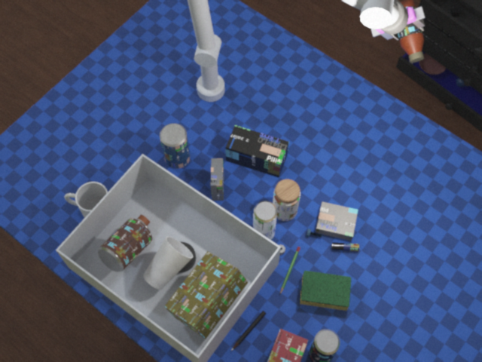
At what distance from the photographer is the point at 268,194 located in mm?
1646

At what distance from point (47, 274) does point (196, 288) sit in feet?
3.40

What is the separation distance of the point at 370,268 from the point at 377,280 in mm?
32

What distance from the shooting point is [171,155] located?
1.61 m

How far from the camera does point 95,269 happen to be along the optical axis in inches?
61.28

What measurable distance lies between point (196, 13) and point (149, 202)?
0.47m

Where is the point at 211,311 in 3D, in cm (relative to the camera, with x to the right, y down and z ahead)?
(-6.4, 28.1, 140.6)

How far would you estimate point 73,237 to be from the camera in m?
1.49

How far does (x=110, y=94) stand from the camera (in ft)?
5.83

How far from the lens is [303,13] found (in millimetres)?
2799

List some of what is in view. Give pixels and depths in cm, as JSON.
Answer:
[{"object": "pencil", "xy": [249, 329], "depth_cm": 148.5}]

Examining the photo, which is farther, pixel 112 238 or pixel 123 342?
pixel 123 342

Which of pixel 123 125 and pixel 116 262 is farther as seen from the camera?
pixel 123 125

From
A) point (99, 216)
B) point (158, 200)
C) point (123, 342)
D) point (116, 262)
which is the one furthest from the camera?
point (123, 342)

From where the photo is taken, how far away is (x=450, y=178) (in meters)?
1.66

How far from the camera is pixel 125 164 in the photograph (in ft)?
5.53

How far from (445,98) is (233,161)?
1228 mm

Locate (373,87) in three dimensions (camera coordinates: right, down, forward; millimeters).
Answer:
(363, -256, 1787)
